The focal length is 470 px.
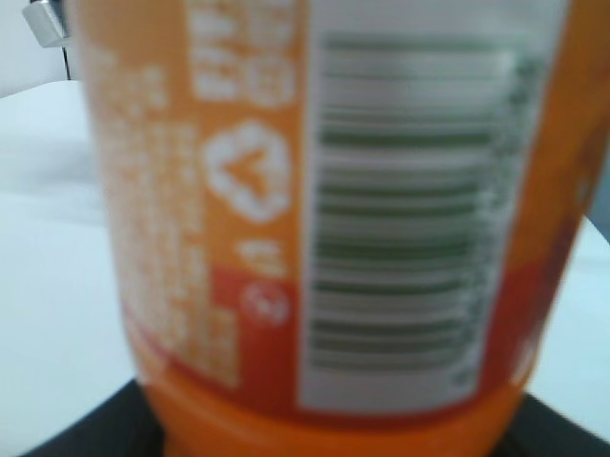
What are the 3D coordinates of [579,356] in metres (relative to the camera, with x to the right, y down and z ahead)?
(0.129, 0.068, 0.224)

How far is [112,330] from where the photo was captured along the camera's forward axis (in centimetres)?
21.8

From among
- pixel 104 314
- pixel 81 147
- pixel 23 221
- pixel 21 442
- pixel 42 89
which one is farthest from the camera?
pixel 42 89

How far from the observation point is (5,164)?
14.66 inches

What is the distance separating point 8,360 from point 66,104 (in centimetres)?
39.8

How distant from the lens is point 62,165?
380mm

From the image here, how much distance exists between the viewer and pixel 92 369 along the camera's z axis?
0.197 m

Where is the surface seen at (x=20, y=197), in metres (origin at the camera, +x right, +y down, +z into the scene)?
(-0.197, -0.011, 0.327)

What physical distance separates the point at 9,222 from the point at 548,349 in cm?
31.6

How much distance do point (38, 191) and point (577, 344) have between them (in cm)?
34.8

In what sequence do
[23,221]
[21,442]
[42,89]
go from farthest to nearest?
1. [42,89]
2. [23,221]
3. [21,442]

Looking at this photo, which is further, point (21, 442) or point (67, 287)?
point (67, 287)

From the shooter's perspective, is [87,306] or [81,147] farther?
[81,147]

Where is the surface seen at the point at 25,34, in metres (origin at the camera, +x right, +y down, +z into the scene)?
(-0.344, -0.219, 0.581)

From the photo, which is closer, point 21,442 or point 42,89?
point 21,442

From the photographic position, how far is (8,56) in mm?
570

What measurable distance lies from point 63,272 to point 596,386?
26.6 cm

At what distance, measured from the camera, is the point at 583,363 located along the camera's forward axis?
0.722 ft

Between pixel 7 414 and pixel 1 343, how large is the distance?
0.043 metres

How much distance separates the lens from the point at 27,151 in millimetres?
399

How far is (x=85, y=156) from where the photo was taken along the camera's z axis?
0.399 metres

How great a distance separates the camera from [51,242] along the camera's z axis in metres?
0.280
